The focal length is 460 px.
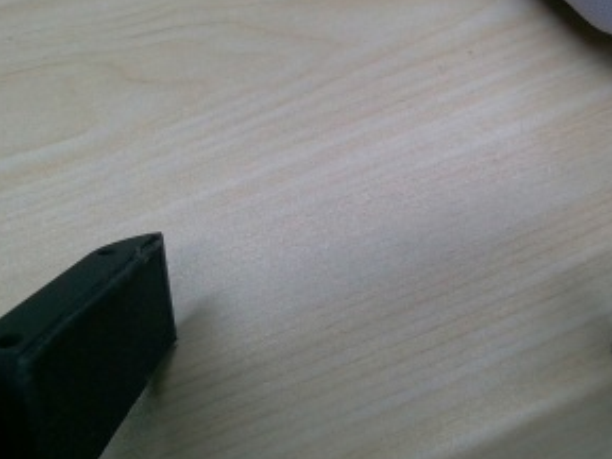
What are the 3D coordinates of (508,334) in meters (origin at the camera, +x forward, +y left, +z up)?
(0.097, -0.045, -0.023)

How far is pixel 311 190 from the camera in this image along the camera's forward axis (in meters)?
0.117

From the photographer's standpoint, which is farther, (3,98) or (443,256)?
(3,98)

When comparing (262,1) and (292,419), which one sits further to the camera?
(262,1)

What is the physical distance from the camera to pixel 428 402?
94 mm

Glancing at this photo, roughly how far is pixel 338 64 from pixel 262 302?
7.3cm

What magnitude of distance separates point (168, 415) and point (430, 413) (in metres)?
0.054

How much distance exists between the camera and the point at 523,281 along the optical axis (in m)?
0.102

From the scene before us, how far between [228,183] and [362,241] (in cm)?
3.7

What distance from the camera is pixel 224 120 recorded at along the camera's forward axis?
0.129 metres

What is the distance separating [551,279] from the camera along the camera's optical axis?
3.98 inches

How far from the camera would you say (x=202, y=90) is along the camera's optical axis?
5.28 inches

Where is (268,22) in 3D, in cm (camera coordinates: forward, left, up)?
(14.3, 1.1, 6.4)

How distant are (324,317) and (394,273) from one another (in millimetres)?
19

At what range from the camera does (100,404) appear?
71 mm

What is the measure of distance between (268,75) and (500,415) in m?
0.106

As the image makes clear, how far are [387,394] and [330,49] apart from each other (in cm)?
9.7

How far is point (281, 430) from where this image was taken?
95mm

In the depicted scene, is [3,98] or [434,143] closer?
[434,143]

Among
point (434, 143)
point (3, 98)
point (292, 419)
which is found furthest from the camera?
point (3, 98)

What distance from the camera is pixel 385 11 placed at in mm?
141

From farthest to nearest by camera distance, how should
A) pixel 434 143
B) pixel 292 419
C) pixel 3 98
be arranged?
pixel 3 98 > pixel 434 143 > pixel 292 419

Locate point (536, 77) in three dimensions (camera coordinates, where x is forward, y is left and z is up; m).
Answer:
(0.125, -0.066, 0.044)
